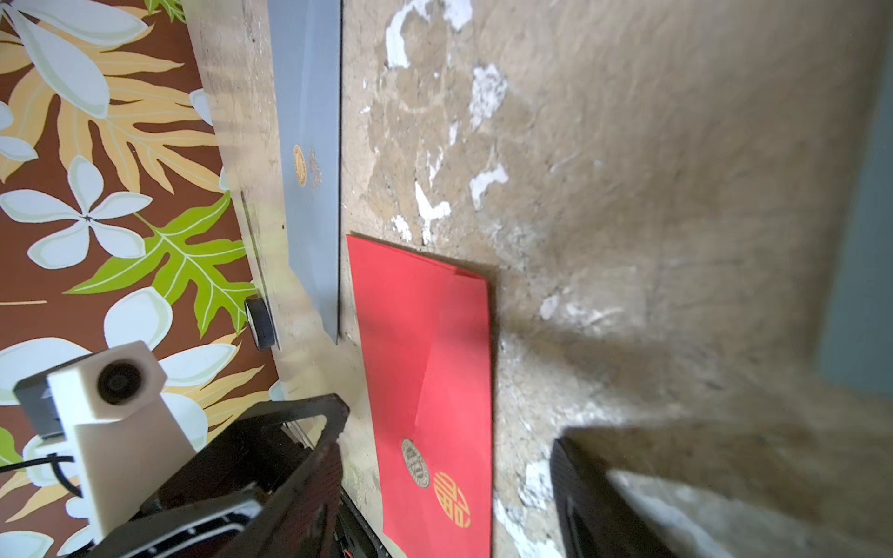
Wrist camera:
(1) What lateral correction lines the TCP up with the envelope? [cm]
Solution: left 0.9 cm
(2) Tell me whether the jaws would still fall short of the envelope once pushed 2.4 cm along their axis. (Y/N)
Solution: Y
